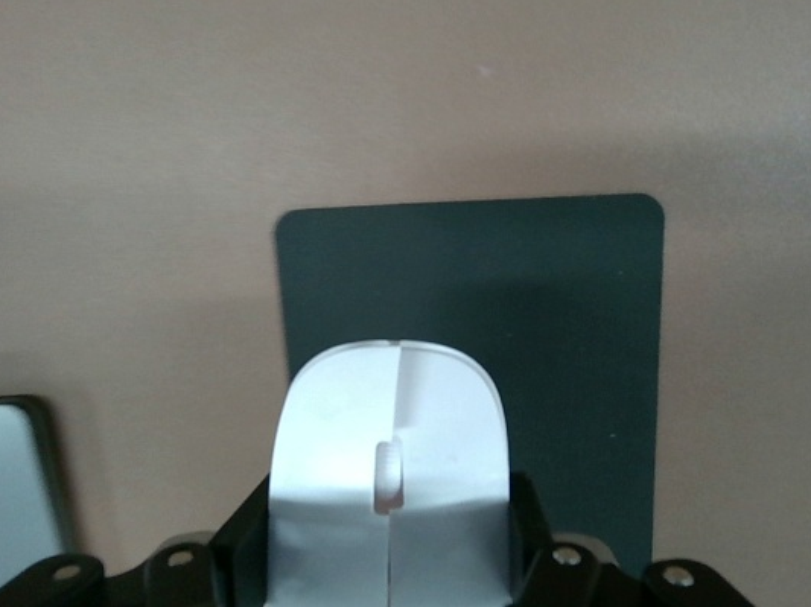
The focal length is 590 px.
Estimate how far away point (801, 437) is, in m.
0.267
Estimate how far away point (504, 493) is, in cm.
13.7
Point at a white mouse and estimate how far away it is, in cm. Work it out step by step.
Pixel: (388, 484)
Edges: (270, 498), (507, 498)
Size in the image = 507 − 270 = 237 px
Actual size ≈ 5.5 cm
Distance = focal length × actual size ÷ size in the image = 590 × 5.5 ÷ 237 = 13.7 cm
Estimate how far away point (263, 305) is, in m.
0.258
